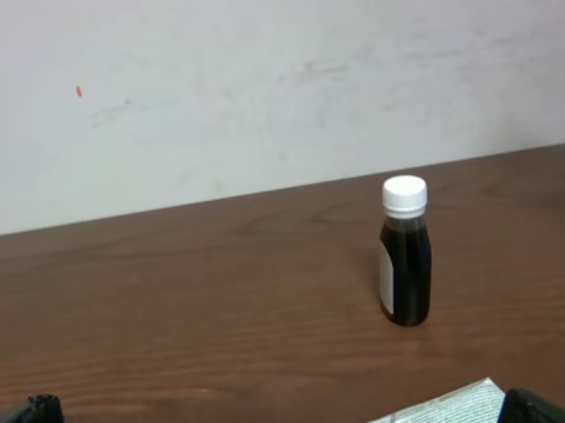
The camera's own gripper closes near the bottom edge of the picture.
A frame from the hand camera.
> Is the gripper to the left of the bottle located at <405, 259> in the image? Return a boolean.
true
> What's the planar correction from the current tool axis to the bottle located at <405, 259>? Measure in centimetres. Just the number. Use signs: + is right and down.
(9.8, 7.6)
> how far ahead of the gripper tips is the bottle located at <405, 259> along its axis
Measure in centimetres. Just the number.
22.3
